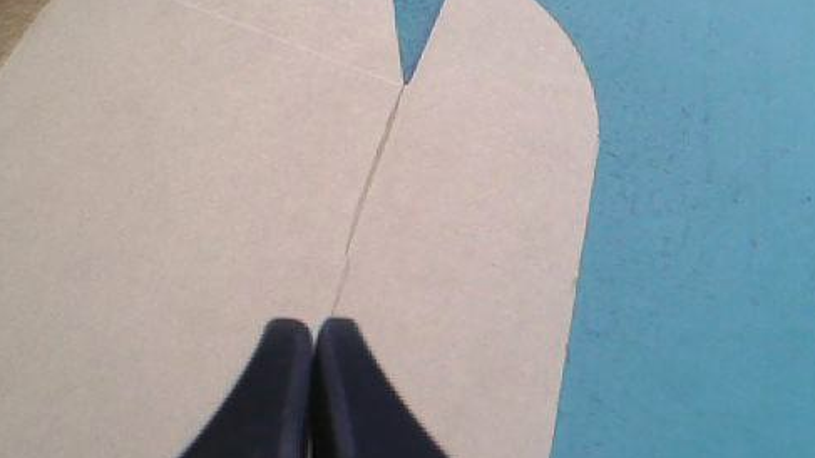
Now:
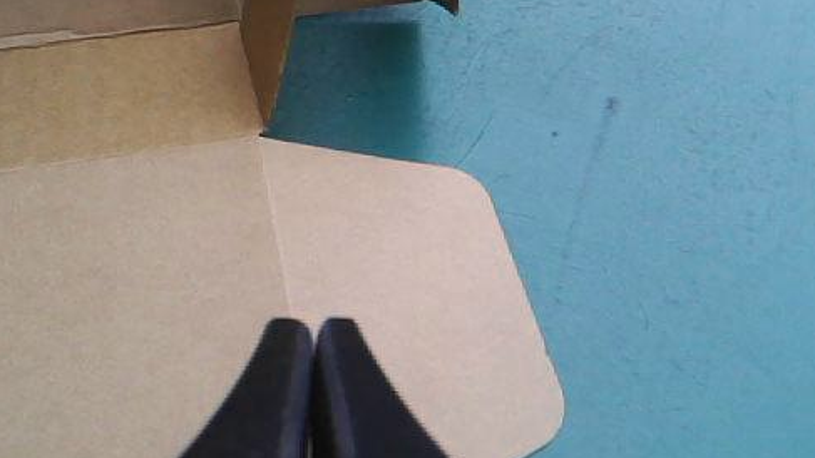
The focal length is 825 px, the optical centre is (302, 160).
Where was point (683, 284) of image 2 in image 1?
[604, 315]
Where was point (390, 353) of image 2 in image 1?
hidden
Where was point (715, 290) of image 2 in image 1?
[634, 319]
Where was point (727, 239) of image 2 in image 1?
[645, 266]
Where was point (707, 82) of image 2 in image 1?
[627, 103]
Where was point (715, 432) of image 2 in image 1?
out of view
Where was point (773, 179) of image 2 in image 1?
[689, 202]
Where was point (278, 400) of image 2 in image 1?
on the gripper
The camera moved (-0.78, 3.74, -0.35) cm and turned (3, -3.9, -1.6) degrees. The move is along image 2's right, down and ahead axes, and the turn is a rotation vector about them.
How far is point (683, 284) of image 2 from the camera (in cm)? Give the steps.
Match in image 1: (604, 315)
Lens distortion: small
Corrected for the turn = (604, 315) rotated by (-3, 3.9, 1.6) degrees = (668, 375)
Disparity in y = 375 - 284 = 91 px
Pixels from centre = 375 - 160 = 215 px
Depth = (focal length * move down - pixels from centre * move ahead) / disparity = (825 * 3.74 - 215 * (-0.35)) / 91 = (3085.5 - (-75.25)) / 91 = 3160.75 / 91 = 34.7 cm
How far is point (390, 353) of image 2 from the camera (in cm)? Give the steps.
Match in image 1: hidden, so can't triangulate
Depth ~ 32.3 cm
